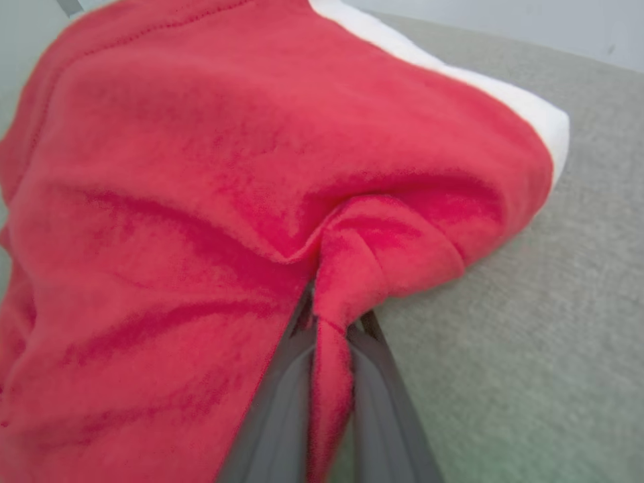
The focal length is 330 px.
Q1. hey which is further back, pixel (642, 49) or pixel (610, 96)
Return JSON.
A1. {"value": "pixel (642, 49)"}

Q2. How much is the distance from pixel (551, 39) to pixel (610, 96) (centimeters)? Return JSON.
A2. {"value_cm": 5.7}

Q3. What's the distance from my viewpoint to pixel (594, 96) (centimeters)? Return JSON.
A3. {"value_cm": 12.9}

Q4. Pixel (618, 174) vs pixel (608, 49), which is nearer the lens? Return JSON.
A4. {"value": "pixel (618, 174)"}

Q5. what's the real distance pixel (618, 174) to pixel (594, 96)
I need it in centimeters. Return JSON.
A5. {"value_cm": 4.5}

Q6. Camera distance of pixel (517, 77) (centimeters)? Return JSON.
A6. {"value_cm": 14.7}

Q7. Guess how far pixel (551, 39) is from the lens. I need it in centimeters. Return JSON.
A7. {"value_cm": 16.4}

